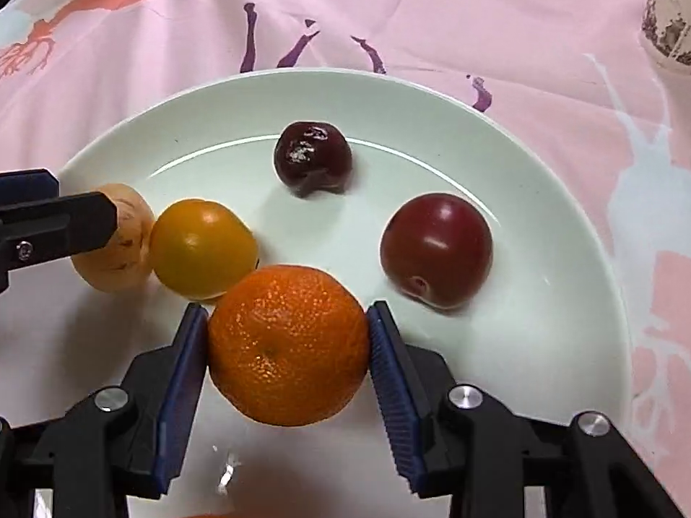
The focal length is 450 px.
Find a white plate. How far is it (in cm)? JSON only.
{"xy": [542, 337], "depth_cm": 13.6}
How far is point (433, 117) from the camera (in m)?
0.18
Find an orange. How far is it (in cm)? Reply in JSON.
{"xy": [289, 331], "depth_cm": 10.2}
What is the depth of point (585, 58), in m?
0.23
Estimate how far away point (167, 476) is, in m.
0.06
